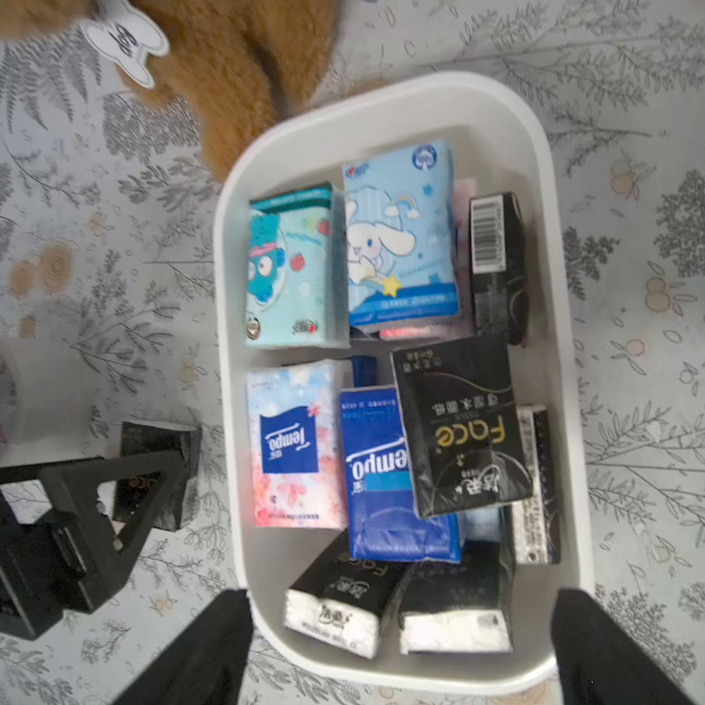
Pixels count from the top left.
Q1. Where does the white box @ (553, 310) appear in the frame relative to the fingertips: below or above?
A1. above

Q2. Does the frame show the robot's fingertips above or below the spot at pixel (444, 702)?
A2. above

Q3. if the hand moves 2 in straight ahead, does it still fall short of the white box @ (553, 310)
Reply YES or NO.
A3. YES

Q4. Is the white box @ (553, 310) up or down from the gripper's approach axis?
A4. up

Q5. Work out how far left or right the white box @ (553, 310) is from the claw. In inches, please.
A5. 2.3 in to the right

